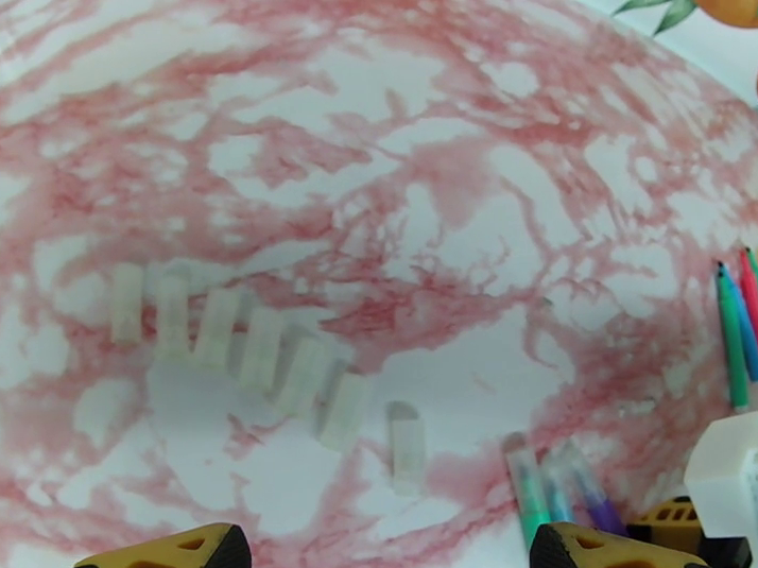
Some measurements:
**Question:** Splitting the image down the middle, would the right piece hold less or more of the red marker @ 750,288 than the left piece?
**Answer:** More

**Question:** To extend this photo's scene beyond the red marker @ 750,288, continuing away from the gripper, should I add canvas on the right or left edge?
**Answer:** Right

